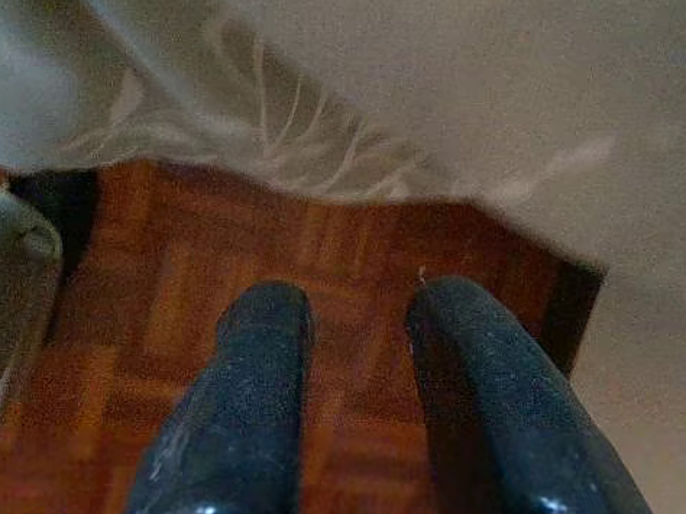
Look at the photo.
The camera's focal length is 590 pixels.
Prompt: Please report the distance between the lens and the point at 259,335. Round it. Reply in plain English.
Response: I'd estimate 0.07 meters.

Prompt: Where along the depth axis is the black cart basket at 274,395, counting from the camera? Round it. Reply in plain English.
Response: I don't see any black cart basket in this image.

Prompt: Where in the image do you see the wood parquet floor, and how far from the camera (in m)?
Response: 314,259, 0.71 meters

Prompt: Tell me the distance from the viewpoint to the point at 178,225. Round it. Reply in plain English.
Response: Somewhere near 0.65 meters.

